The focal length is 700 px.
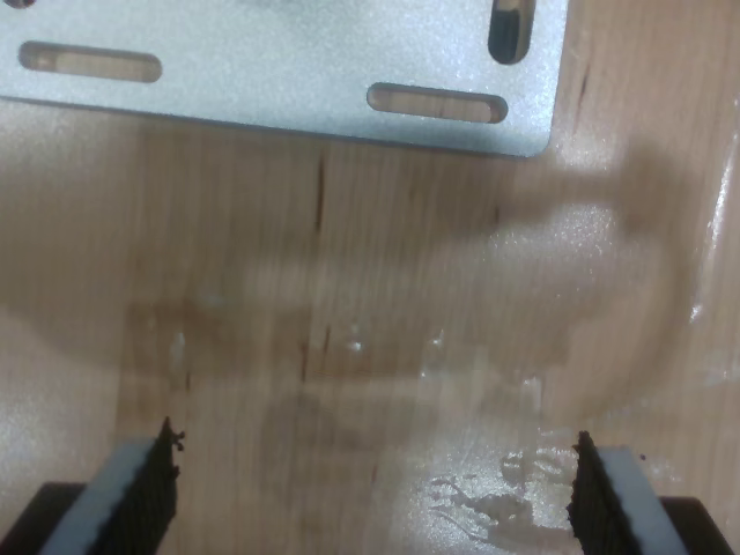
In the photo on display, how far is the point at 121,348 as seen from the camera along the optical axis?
0.507 feet

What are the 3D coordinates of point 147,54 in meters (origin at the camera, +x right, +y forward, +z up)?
(-0.046, 0.141, 0.044)

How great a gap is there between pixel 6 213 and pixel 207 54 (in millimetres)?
55

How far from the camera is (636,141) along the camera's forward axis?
0.148 m

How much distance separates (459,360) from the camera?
0.156 m

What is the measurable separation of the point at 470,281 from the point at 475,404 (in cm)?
2.8

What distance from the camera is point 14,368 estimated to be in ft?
0.508

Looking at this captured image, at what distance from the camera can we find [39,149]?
147 millimetres

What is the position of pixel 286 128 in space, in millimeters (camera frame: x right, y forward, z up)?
(-19, 144, 30)

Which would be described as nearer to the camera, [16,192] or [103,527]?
[103,527]

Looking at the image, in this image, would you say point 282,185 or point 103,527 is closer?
point 103,527

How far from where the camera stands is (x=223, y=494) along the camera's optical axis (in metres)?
0.160

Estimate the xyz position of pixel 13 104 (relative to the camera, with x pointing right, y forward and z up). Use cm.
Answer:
(-7.5, 14.5, 3.5)

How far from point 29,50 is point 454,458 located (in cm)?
12.4

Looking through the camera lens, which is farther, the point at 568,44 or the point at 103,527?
the point at 568,44

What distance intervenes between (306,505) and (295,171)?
75 mm

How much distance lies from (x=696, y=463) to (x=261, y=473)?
9.7 centimetres

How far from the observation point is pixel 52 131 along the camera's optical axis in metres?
0.147

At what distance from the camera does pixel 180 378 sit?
0.156 metres

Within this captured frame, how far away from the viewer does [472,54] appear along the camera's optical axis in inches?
5.54
